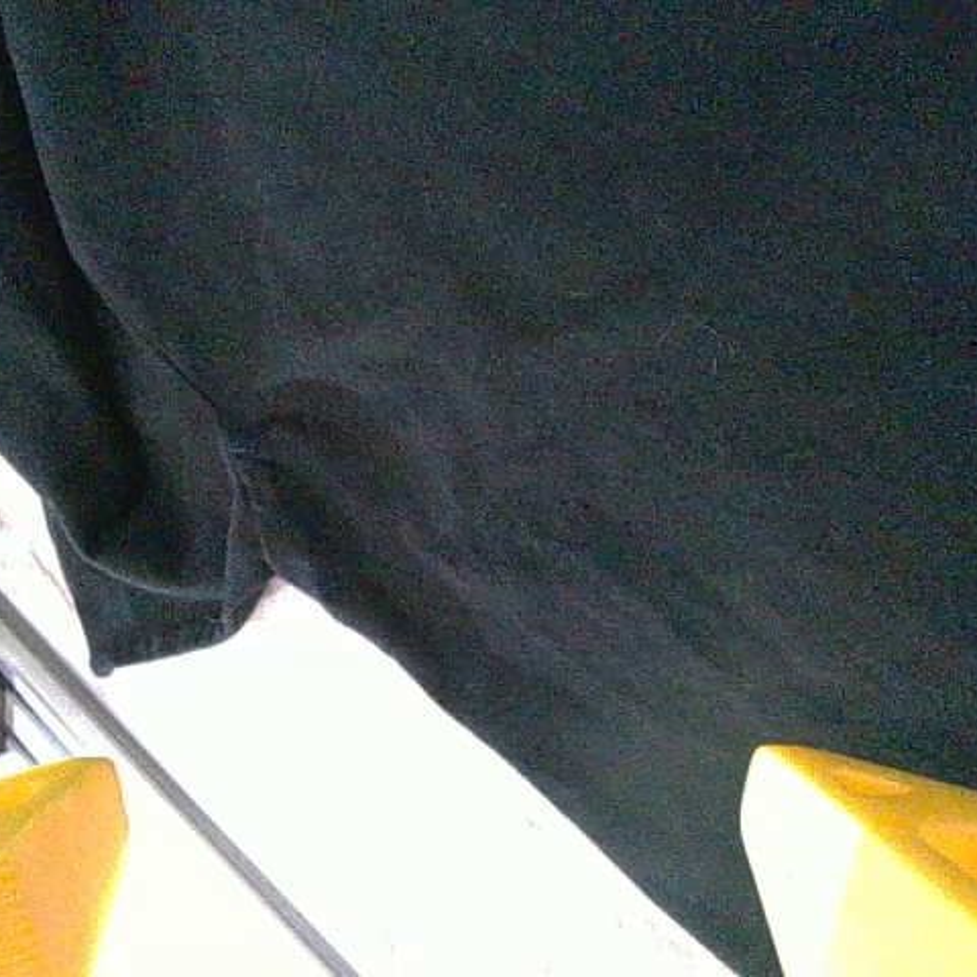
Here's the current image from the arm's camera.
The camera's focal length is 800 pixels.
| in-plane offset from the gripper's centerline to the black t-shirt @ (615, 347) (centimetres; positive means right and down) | (2.9, -3.8) |
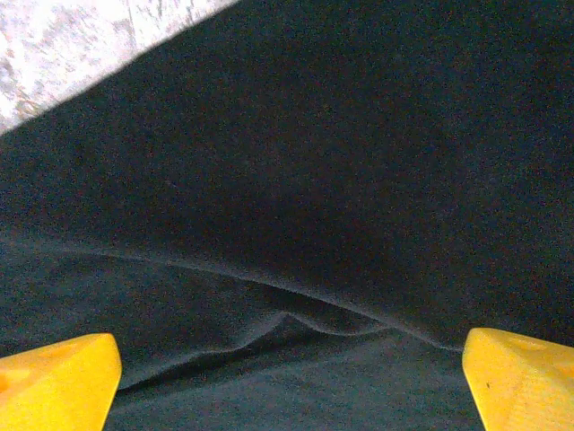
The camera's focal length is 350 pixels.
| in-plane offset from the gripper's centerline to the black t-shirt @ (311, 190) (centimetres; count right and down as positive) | (0.7, -3.0) |
